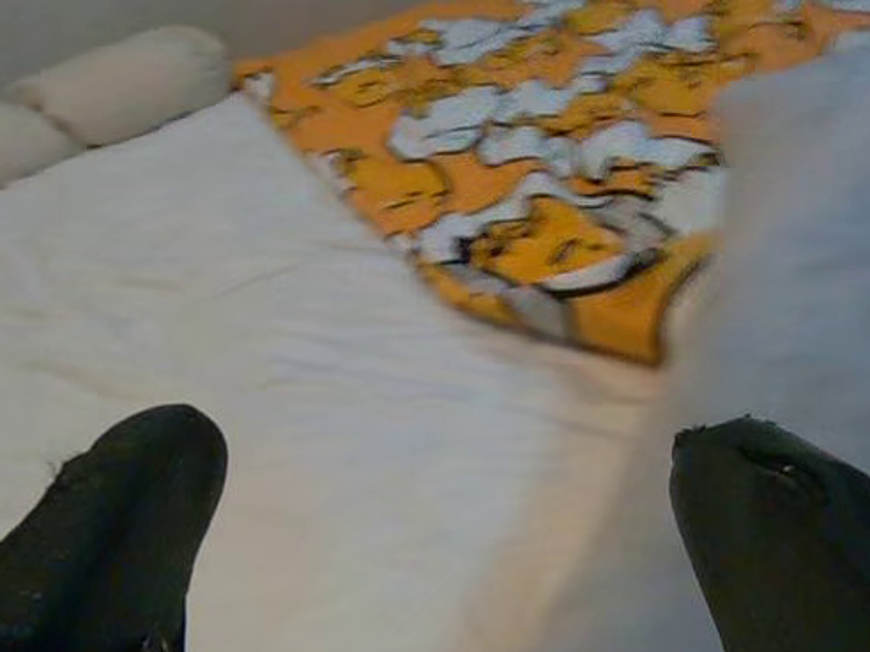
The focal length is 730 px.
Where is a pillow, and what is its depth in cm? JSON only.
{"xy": [106, 96], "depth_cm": 98.3}
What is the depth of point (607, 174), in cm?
57.7
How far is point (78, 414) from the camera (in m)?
0.53
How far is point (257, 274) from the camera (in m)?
0.62
